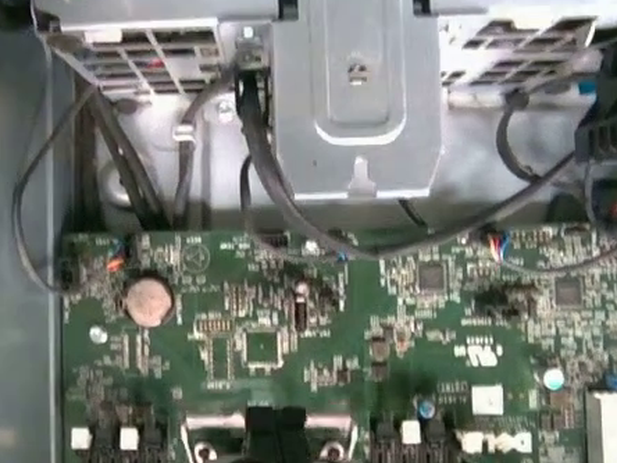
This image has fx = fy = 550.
### Jaw opening for the coin battery? A rough figure will do.
22 mm

